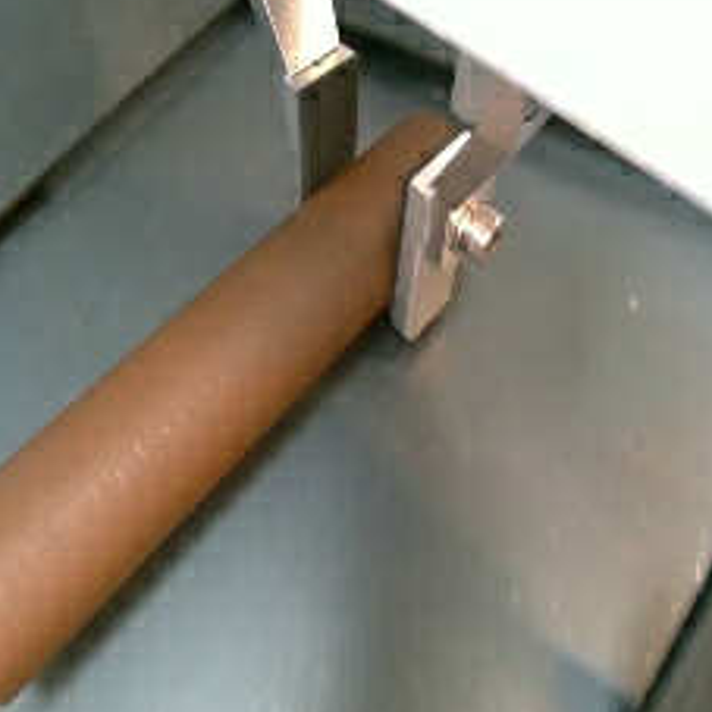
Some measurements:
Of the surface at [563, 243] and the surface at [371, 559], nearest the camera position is the surface at [371, 559].
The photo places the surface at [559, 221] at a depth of 17.1 cm.
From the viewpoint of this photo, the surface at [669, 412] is 13.8 cm away.
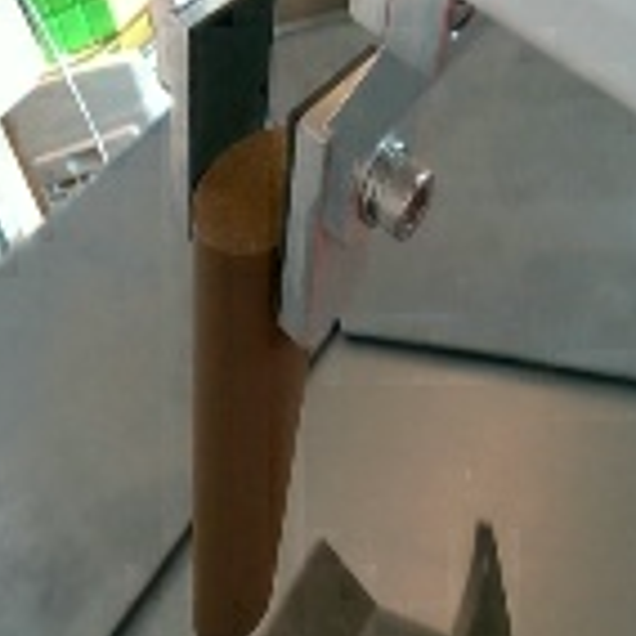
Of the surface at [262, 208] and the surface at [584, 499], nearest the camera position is the surface at [262, 208].
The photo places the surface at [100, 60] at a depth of 114.6 cm.
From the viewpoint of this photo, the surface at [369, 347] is 55.4 cm away.
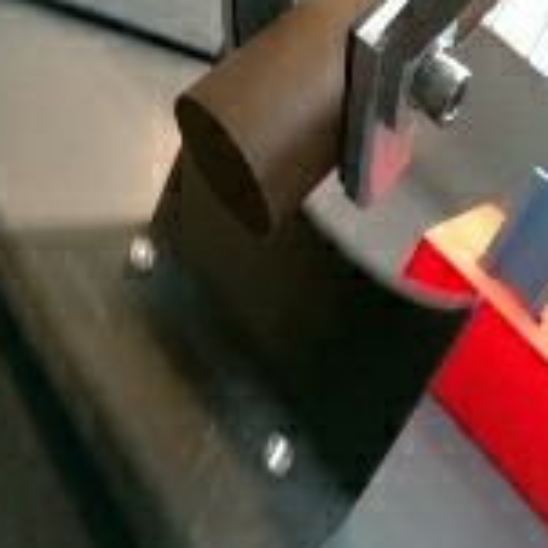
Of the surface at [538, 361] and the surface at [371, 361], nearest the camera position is the surface at [371, 361].
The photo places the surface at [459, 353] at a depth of 29.5 cm.
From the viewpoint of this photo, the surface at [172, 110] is 35.5 cm away.
